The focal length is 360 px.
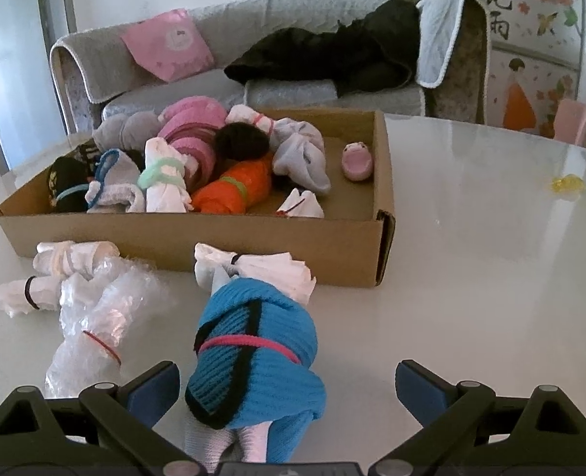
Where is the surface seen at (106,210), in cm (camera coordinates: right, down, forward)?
(-13.8, -2.4, 24.2)

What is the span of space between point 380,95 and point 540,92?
0.703 m

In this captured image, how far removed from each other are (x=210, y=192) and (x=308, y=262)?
0.297ft

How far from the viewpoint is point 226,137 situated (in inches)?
11.01

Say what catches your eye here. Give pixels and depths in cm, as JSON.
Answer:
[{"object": "brown cardboard box", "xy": [194, 237], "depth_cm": 20.5}]

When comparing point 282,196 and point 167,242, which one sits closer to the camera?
point 167,242

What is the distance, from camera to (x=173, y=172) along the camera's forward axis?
0.778ft

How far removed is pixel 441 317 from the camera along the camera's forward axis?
0.598ft

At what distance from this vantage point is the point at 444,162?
35.9 cm

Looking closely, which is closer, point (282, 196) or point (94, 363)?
point (94, 363)

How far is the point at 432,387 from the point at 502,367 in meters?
0.090

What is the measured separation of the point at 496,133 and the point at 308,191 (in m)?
0.377

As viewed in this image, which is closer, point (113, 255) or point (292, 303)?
point (292, 303)

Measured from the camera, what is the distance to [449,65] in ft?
3.123

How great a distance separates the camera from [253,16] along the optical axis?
4.726 feet

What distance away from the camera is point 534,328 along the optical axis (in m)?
0.168

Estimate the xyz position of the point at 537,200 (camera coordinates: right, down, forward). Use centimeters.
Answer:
(23.6, -4.4, 29.1)

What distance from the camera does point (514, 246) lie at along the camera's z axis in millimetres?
231
